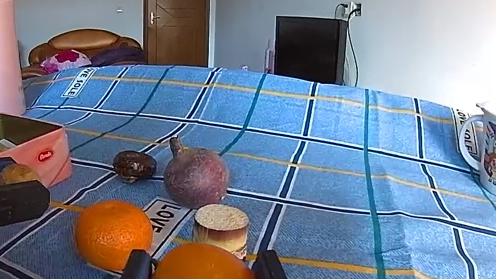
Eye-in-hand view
Query: If the purple round fruit seen at (195, 175) tows the smaller orange seen at (111, 228) behind it, which way is the pair heading in the image, left or right?
Result: right
Query: Someone faces the lens and wants the purple round fruit seen at (195, 175). Starting from the smaller orange seen at (111, 228), which way should they reach, their left or right?
Result: left
Query: Cropping slivers off the image's upper edge, which object is lost sooner, the purple round fruit seen at (195, 175) or the smaller orange seen at (111, 228)?
Result: the purple round fruit
Query: Which side should I shove the small dark wrinkled fruit seen at (133, 165) from, left or right, so it slides out of the frame across the closer side edge?
Result: right
